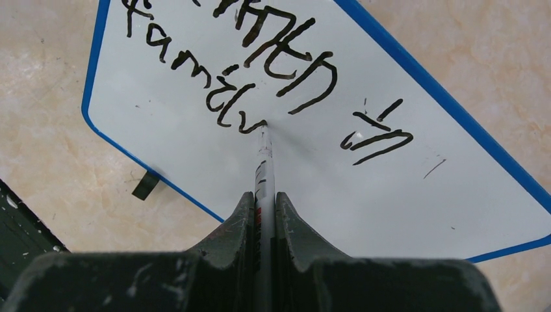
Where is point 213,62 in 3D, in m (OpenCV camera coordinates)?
(-0.036, -0.056, 0.163)

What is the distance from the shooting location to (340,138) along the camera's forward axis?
0.17m

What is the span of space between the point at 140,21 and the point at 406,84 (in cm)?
15.1

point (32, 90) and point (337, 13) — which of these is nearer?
point (337, 13)

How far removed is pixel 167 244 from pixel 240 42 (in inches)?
8.72

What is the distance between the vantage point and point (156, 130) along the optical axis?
0.713ft

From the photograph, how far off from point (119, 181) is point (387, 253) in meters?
0.25

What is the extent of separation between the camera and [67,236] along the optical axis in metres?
0.27

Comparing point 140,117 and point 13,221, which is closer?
point 140,117

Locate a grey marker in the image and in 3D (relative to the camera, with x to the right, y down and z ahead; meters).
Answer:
(264,166), at (-0.006, 0.004, 0.150)

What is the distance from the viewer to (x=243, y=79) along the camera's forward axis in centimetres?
16.4

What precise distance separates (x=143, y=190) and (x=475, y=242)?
0.26 meters

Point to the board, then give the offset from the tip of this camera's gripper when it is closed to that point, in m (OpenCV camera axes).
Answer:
(403, 202), offset (0.088, 0.009, 0.035)

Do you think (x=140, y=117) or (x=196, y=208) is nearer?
(x=140, y=117)

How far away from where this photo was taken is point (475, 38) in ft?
1.13

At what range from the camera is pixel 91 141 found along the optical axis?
26.6 centimetres

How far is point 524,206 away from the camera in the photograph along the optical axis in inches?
6.21

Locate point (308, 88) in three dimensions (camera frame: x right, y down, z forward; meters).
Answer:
(0.018, -0.038, 0.154)

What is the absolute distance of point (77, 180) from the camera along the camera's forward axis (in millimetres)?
266
